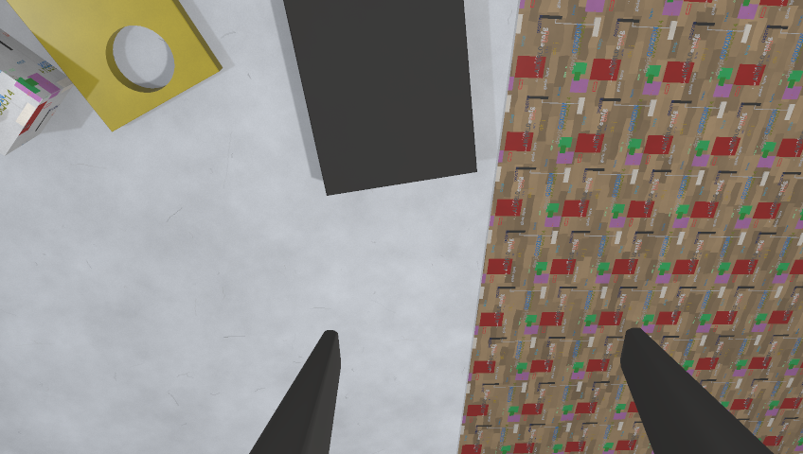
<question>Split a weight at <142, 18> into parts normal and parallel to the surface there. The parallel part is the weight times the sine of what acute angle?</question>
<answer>0 degrees</answer>
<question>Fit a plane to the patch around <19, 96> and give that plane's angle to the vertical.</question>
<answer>90 degrees</answer>
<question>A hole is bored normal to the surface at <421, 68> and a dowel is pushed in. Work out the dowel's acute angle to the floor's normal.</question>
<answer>0 degrees</answer>
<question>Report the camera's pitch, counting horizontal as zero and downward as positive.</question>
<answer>62 degrees</answer>
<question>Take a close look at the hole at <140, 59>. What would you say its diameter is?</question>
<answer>0.04 metres</answer>
